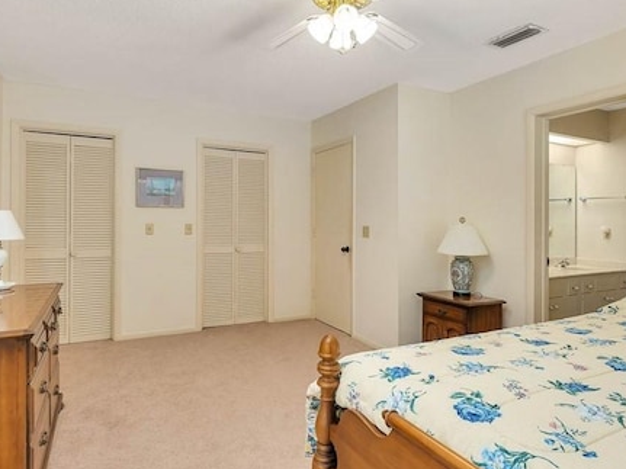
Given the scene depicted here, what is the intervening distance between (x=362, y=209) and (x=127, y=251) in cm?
235

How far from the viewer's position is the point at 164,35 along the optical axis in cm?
284

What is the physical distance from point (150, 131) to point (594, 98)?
378cm

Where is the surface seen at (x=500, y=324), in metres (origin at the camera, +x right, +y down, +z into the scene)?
(1.49, 0.72, 3.35)

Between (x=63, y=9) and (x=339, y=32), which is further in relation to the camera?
(x=63, y=9)

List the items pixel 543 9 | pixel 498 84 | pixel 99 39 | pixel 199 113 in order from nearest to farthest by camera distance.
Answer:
pixel 543 9, pixel 99 39, pixel 498 84, pixel 199 113

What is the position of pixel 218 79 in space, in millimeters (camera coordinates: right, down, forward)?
(-801, -1312, 3686)

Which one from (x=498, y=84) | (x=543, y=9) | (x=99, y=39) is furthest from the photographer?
(x=498, y=84)

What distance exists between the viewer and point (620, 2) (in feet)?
7.77

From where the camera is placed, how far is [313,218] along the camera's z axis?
5115mm

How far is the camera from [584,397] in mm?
1098

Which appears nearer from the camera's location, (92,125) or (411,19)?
(411,19)

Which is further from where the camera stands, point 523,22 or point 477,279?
point 477,279

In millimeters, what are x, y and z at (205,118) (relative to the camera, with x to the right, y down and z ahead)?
(-1132, -1216, 4558)

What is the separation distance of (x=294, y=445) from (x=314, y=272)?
2.99 m

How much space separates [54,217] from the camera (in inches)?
157

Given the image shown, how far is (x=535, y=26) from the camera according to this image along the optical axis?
2641 millimetres

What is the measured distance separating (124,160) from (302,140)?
198 centimetres

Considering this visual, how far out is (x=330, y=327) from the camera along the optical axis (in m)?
4.74

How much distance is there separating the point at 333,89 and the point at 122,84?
6.19 feet

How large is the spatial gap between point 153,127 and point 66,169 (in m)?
0.90

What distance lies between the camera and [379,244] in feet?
12.9

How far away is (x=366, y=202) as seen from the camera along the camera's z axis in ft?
13.5
